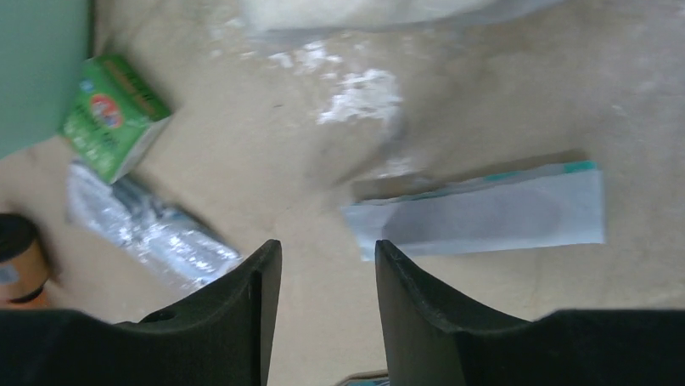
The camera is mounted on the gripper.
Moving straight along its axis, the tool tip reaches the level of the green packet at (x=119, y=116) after 4.8 centimetres.
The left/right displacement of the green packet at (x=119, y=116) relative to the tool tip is 9.0 centimetres left.
